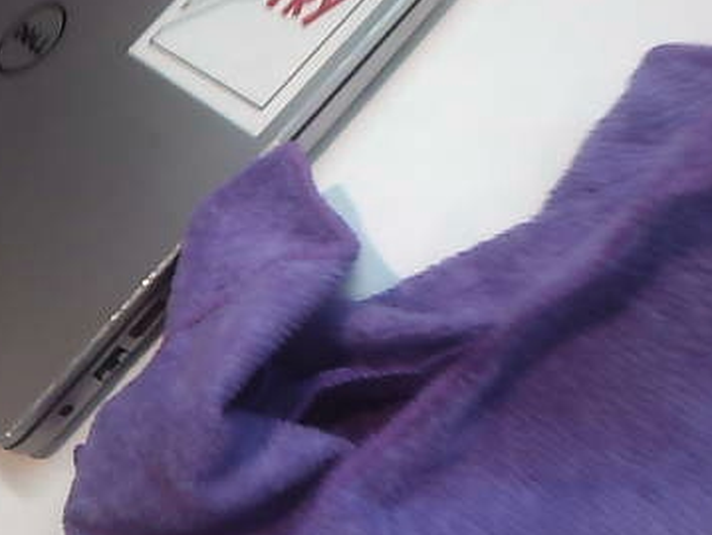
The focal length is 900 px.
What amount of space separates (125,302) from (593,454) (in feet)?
0.494

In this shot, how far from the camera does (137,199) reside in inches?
11.99

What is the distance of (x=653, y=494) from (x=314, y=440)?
0.075 m

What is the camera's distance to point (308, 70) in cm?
30.0

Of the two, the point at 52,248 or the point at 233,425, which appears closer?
the point at 233,425

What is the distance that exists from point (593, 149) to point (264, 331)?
100 millimetres

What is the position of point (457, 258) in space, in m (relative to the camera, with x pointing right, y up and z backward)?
(0.027, 0.002, -0.248)

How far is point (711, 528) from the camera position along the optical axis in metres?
0.196

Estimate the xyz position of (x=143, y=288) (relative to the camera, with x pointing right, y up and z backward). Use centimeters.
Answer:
(-6.8, -0.7, -28.3)

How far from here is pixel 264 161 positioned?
26.6cm

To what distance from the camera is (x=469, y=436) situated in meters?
0.207

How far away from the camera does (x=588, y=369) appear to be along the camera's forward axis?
7.96 inches

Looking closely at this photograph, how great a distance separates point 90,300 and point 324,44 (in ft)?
0.379

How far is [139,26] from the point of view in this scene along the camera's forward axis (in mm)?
354

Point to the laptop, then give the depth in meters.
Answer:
(18, 135), 0.355 meters

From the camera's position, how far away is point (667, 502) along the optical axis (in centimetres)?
19.8

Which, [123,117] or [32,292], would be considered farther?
[123,117]
